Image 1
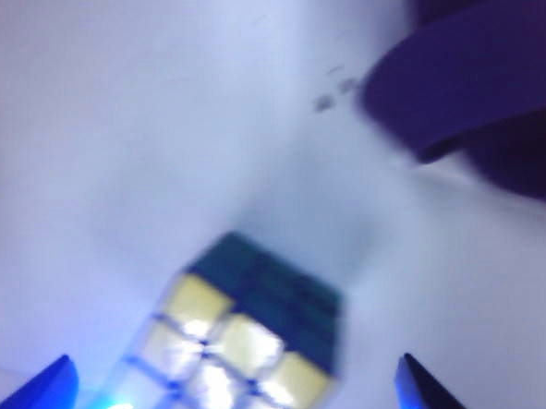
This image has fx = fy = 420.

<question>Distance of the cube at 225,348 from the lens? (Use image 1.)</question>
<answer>13.6cm</answer>
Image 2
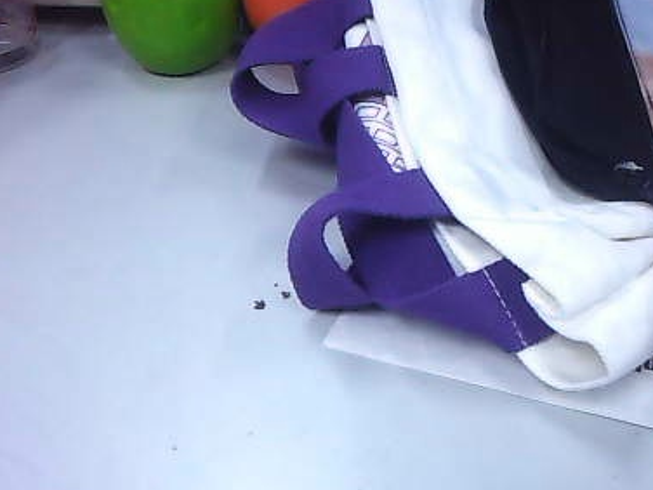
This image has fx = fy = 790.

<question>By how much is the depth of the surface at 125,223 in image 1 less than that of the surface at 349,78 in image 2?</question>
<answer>14.6cm</answer>
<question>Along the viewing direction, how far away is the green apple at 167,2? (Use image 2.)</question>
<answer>46.9cm</answer>
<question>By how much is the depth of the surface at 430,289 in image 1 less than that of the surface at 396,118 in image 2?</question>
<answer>15.7cm</answer>
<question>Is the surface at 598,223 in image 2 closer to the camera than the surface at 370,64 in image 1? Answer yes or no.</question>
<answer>no</answer>
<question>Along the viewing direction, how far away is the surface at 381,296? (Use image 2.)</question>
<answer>29.2cm</answer>
